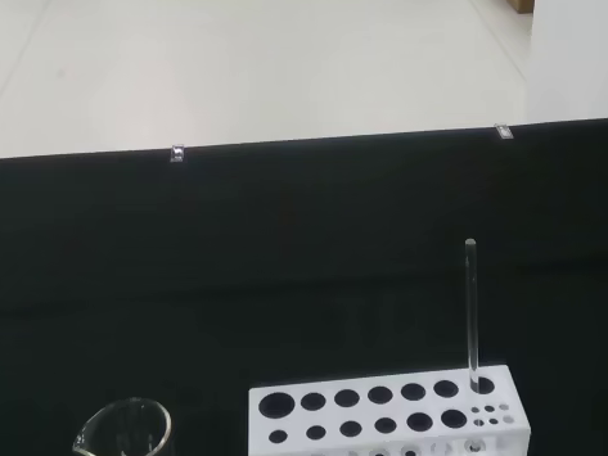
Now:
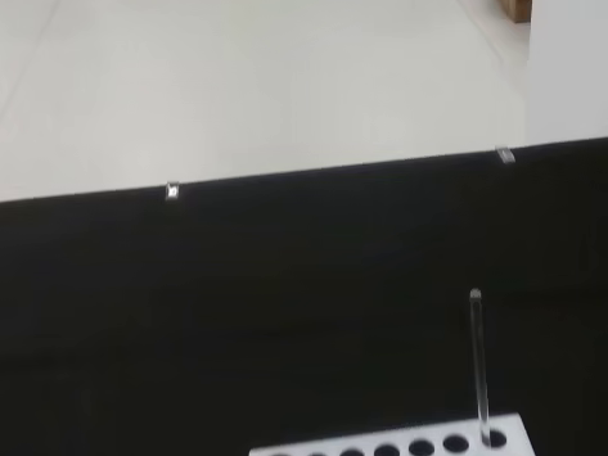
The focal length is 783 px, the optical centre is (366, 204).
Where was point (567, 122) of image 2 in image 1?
[565, 108]
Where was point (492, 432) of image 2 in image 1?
[481, 378]
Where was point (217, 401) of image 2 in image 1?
[218, 348]
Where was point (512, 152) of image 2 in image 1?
[510, 129]
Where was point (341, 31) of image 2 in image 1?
[345, 14]
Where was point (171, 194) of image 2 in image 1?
[176, 156]
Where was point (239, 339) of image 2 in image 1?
[240, 293]
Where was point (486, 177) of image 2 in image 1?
[484, 152]
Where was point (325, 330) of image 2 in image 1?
[324, 287]
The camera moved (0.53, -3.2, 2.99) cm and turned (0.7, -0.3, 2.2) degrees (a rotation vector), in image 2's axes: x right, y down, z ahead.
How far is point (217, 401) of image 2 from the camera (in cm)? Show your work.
Same point in image 1: (218, 348)
Lens distortion: small
With the camera's turn undone = (218, 348) rotated by (-0.7, 0.3, -2.2) degrees = (228, 363)
Parallax in y = 363 - 401 = -38 px
Pixels from centre = 363 - 204 = 159 px
Depth = (focal length * move down - pixels from centre * move ahead) / parallax = (783 * (-3.2) - 159 * 2.99) / (-38) = (-2505.6 - 475.41) / (-38) = -2981.01 / (-38) = 78.4 cm
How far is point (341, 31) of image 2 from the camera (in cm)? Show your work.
Same point in image 1: (345, 14)
Lens distortion: small
With the camera's turn undone = (345, 14) rotated by (-0.7, 0.3, -2.2) degrees = (342, 25)
Parallax in y = 25 - 31 = -6 px, too small to triangulate
Estimated depth ~ 345.3 cm
